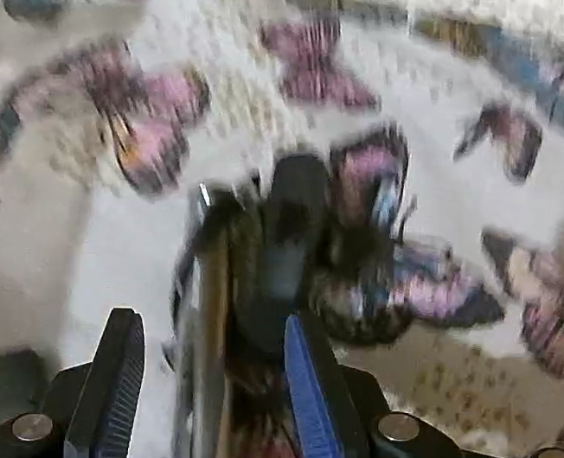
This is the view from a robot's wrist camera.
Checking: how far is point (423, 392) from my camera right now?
14.4 cm
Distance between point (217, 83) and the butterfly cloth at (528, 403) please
15.3 cm
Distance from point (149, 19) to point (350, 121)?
9.5 cm
